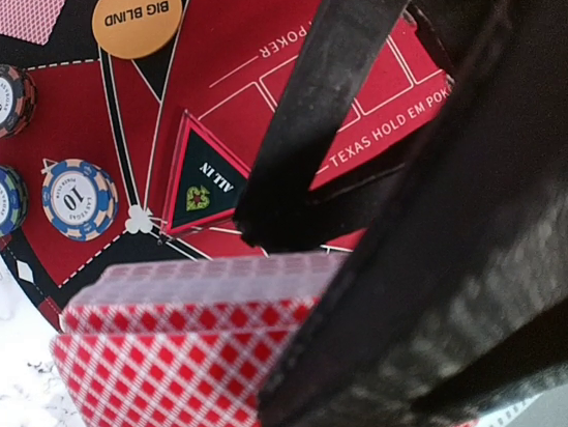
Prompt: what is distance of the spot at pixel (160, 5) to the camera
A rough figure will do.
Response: 0.15 m.

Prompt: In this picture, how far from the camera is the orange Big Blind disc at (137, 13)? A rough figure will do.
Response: 0.15 m.

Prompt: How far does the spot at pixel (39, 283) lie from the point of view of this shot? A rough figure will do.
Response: 0.18 m.

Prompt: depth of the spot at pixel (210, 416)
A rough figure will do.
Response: 0.04 m.

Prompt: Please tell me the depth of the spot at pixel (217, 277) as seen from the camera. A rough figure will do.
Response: 0.05 m.

